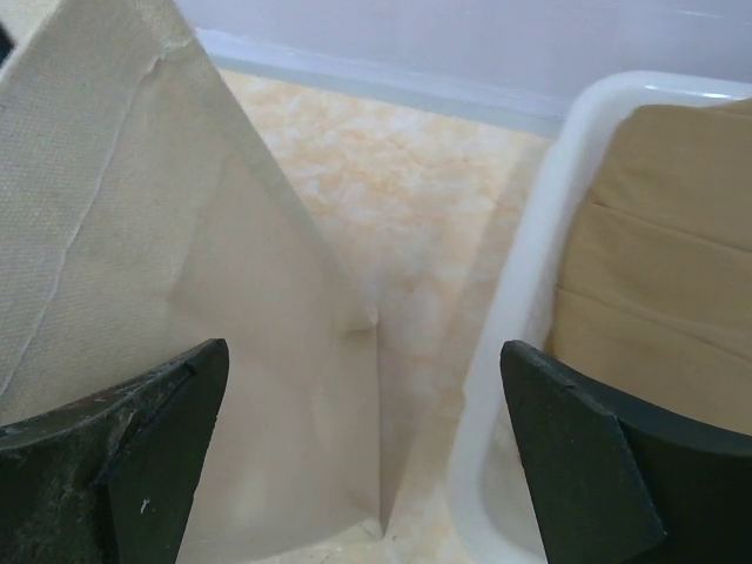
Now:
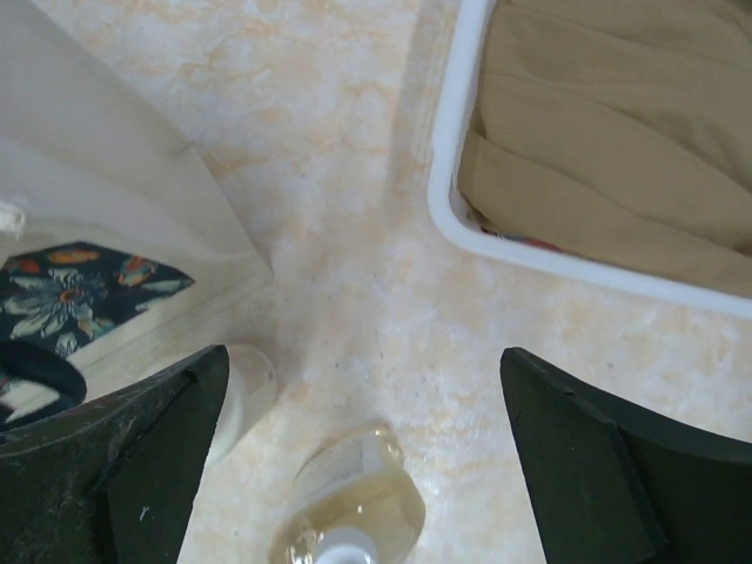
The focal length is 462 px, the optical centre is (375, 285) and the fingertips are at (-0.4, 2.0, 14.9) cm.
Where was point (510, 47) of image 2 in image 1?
[602, 260]
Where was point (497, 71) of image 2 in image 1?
[580, 290]
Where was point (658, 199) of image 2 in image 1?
out of view
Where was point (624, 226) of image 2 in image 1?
out of view
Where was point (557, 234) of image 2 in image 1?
out of view
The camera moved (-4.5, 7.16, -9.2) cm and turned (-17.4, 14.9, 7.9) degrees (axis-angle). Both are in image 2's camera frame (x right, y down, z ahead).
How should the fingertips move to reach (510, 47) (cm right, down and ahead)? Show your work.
Match in image 1: (602, 260)
Lens distortion: small
With the camera's turn undone = (602, 260) rotated by (17.4, -14.9, -7.9) degrees = (462, 98)
Parallax in y = 98 - 47 = 51 px
Pixels from centre = 98 - 285 = -187 px
Depth = (focal length * move down - pixels from centre * move ahead) / parallax = (462 * 7.16 - (-187) * (-9.2)) / 51 = (3307.92 - 1720.4) / 51 = 1587.52 / 51 = 31.1 cm
Right of the camera: about 9.2 cm
Down from the camera: about -16.2 cm
From the fingertips = (right, down, depth) - fingertips = (9.2, -16.2, 31.1) - (-0.4, 2.0, 14.9) = (9.6, -18.2, 16.2) cm
Between the fingers? no
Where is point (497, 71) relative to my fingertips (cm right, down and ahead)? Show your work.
Match in image 1: (580, 290)
Lens distortion: small
With the camera's turn undone = (580, 290) rotated by (17.4, -14.9, -7.9) degrees = (444, 131)
Parallax in y = 131 - 71 = 60 px
Pixels from centre = 131 - 285 = -154 px
Depth = (focal length * move down - pixels from centre * move ahead) / parallax = (462 * 7.16 - (-154) * (-9.2)) / 60 = (3307.92 - 1416.8) / 60 = 1891.12 / 60 = 31.5 cm
Right of the camera: about 8.4 cm
Down from the camera: about -14.8 cm
From the fingertips = (right, down, depth) - fingertips = (8.4, -14.8, 31.5) - (-0.4, 2.0, 14.9) = (8.8, -16.8, 16.6) cm
Between the fingers? no
